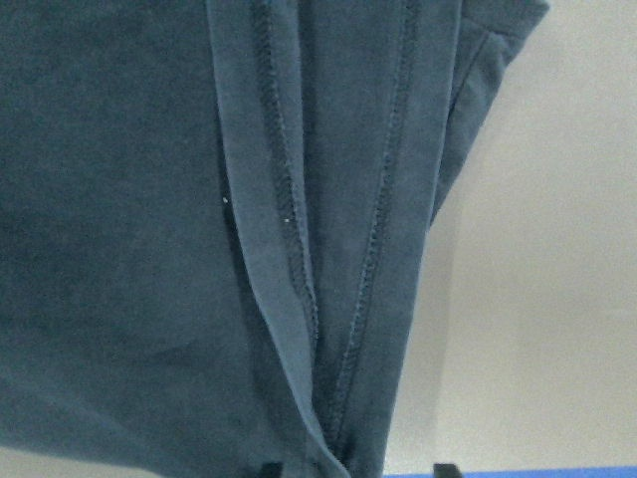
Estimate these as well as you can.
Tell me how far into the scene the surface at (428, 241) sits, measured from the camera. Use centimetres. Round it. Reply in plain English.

From the viewpoint of this photo, the surface at (428, 241) is 19 cm away.

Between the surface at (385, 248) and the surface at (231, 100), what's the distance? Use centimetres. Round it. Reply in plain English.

The actual distance between the surface at (385, 248) and the surface at (231, 100) is close to 8 cm.

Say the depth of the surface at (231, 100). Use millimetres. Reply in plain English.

The distance between the lens and the surface at (231, 100) is 166 mm.

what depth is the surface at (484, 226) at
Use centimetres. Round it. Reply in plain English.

In camera coordinates, the surface at (484, 226) has a depth of 19 cm.

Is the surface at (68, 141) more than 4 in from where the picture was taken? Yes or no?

Yes.

